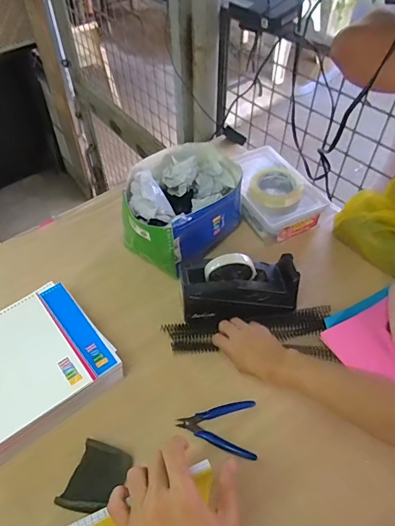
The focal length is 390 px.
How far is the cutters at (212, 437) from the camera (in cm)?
59.3
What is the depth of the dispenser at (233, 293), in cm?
69.3
